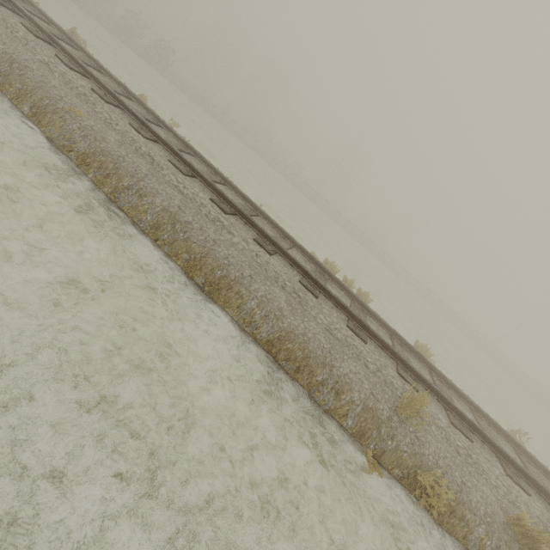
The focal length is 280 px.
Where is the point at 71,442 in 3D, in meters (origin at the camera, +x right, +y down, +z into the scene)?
(-1.93, 1.58, 2.61)

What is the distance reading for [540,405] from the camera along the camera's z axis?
94.9ft

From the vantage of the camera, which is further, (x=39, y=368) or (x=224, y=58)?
(x=224, y=58)

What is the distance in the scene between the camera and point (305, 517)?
3.55 metres

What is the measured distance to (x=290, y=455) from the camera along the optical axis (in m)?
4.10

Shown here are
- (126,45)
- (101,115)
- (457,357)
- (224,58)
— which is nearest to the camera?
(101,115)

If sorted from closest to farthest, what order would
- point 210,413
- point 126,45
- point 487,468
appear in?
point 210,413, point 487,468, point 126,45

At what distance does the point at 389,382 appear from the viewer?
17.8ft

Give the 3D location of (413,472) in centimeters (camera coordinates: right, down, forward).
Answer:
(221, 313, 437)

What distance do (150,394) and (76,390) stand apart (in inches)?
31.3

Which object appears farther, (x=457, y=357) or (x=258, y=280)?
(x=457, y=357)

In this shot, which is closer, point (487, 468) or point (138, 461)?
point (138, 461)

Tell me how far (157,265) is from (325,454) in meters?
4.12

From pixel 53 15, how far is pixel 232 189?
2099cm

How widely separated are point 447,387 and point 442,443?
9.20ft

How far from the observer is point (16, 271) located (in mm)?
3518

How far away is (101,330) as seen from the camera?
3666mm

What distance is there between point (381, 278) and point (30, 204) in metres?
25.5

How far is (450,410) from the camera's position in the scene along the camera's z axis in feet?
19.7
